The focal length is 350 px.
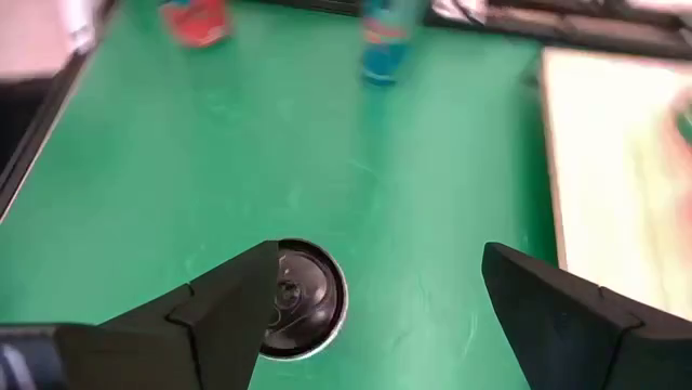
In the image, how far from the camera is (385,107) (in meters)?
0.377

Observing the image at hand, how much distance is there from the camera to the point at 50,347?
34mm

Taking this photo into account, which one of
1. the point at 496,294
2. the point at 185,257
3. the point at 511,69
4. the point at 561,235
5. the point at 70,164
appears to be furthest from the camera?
the point at 511,69

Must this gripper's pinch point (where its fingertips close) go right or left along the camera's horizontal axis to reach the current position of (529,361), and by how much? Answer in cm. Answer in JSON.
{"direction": "right", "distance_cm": 3.3}

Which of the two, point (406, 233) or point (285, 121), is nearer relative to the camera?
point (406, 233)

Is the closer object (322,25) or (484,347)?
(484,347)

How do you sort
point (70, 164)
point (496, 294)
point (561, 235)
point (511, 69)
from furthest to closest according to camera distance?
point (511, 69) > point (70, 164) > point (561, 235) > point (496, 294)

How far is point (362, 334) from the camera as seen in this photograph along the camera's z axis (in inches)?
11.72

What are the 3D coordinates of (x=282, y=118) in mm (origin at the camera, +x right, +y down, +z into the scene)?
(-71, -83, 370)

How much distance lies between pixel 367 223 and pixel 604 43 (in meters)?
0.359

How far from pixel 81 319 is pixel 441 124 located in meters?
0.382

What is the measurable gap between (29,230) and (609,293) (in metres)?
0.431

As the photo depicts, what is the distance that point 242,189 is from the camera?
1.117 feet

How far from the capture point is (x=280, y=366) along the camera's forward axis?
28.6 centimetres

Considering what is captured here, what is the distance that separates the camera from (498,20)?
16.10 inches

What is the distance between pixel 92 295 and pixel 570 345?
0.360m

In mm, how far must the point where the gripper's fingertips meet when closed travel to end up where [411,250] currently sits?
222

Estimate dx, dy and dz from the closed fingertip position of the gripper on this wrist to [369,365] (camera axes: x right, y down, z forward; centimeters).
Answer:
(0.5, 12.1, 18.0)

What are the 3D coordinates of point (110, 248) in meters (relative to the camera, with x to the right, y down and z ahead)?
(-0.219, 0.047, 0.317)

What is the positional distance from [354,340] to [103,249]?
0.791ft

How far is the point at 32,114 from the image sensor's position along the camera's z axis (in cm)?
36.3

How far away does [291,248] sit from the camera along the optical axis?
0.527 feet

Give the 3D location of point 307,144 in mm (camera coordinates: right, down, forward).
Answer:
(-43, -54, 360)

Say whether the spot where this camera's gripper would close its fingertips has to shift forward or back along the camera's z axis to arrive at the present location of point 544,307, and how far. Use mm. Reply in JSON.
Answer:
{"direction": "back", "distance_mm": 32}

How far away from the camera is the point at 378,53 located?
35.4 cm

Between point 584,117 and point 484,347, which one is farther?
point 584,117

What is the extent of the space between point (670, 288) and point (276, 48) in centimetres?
43.6
